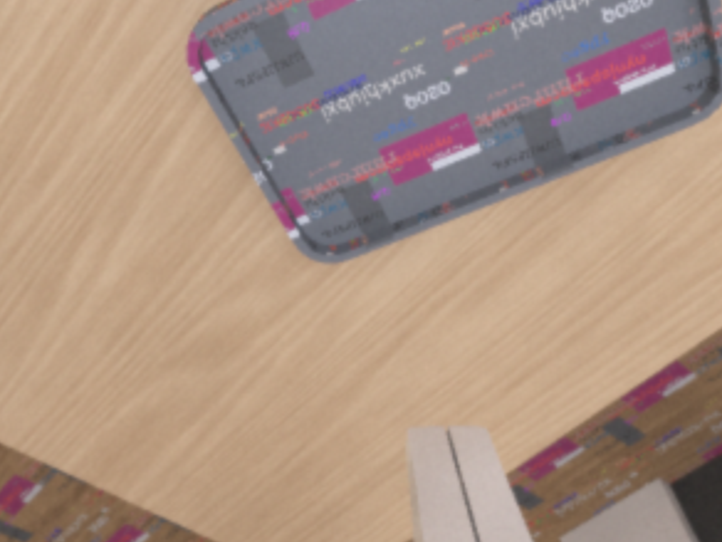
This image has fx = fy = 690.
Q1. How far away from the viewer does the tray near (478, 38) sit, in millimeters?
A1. 260 millimeters

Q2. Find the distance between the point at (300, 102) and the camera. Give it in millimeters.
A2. 270 millimeters

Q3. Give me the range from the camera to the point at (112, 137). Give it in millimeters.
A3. 277 millimeters

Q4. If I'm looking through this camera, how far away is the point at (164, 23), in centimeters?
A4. 25.0 centimeters

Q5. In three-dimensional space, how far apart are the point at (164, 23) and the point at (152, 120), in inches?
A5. 1.6 inches

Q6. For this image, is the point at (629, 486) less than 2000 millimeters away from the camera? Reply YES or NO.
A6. YES

